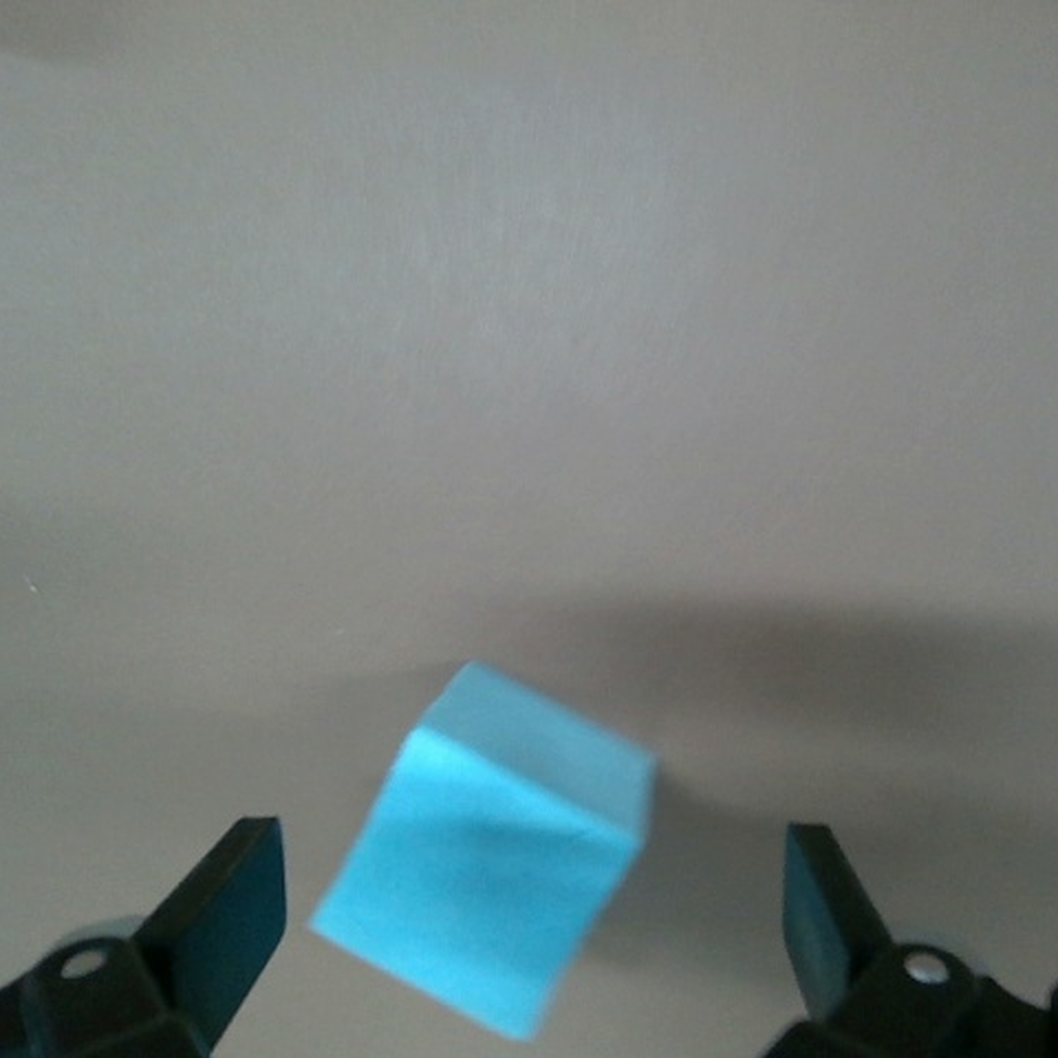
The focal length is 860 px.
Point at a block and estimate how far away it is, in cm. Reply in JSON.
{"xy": [501, 836], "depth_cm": 20.5}
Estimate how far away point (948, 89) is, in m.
0.233
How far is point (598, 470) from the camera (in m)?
0.254
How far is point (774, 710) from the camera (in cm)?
25.5
